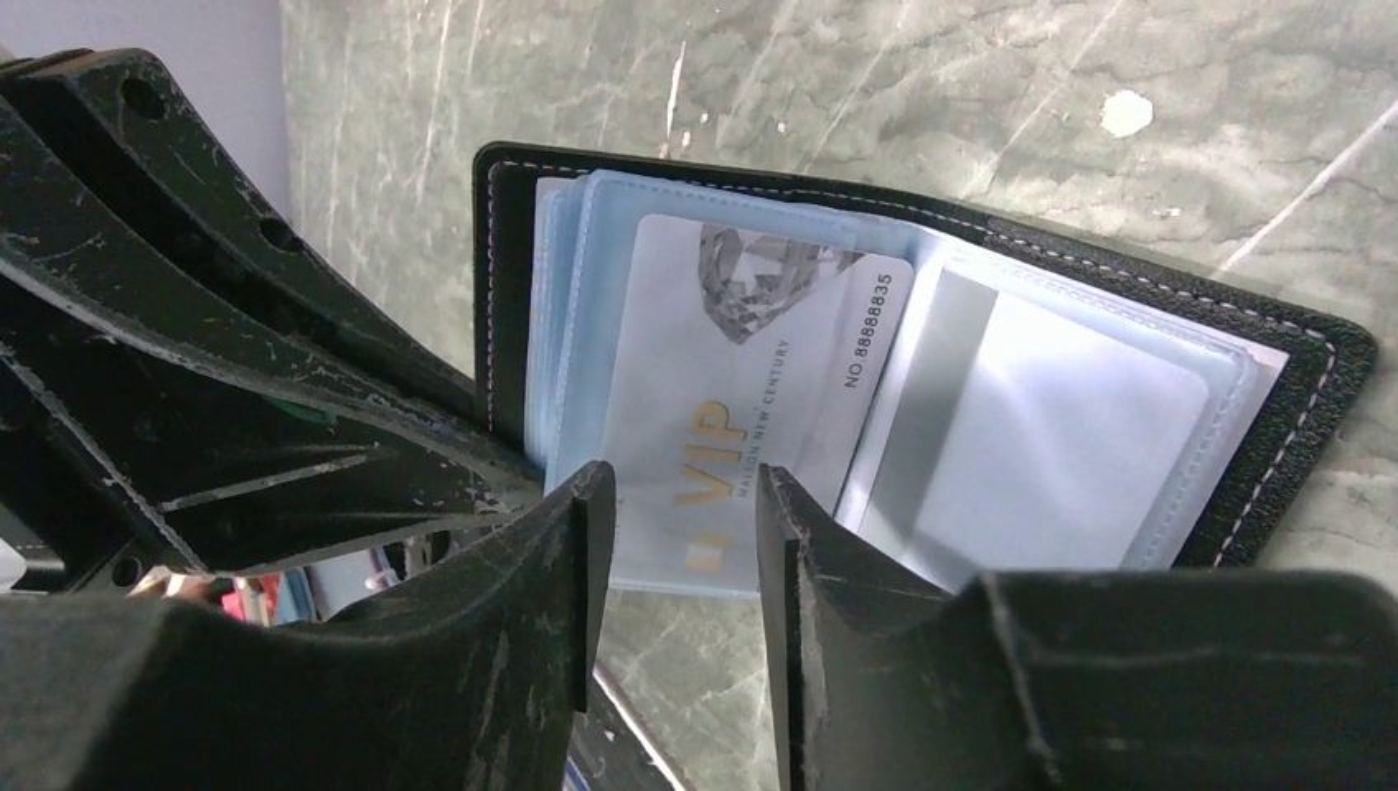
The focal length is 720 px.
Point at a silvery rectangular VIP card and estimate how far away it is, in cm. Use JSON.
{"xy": [759, 313], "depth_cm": 13.5}
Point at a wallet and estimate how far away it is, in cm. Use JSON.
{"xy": [1113, 396], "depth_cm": 11.2}
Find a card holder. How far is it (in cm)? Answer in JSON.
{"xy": [1322, 345], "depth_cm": 9.5}
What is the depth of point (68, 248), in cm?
11.9
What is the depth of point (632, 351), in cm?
13.6
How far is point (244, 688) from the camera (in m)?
0.039
